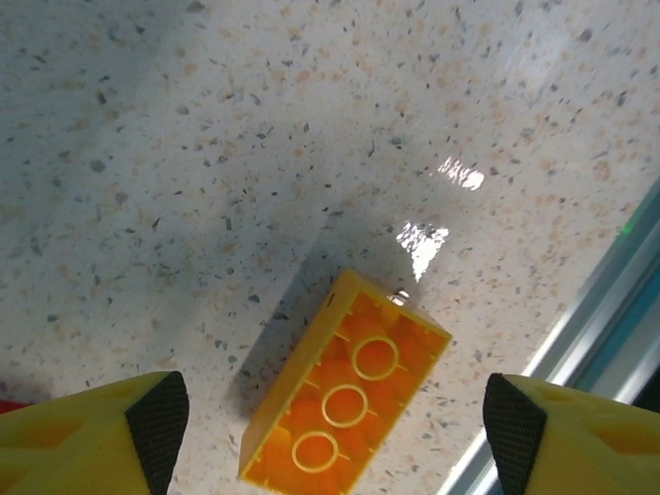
What tool-frame translation puts the tip on the orange-yellow lego located at column 347, row 397? That's 0.3 cm to the right, 1.5 cm down and 1.3 cm forward.
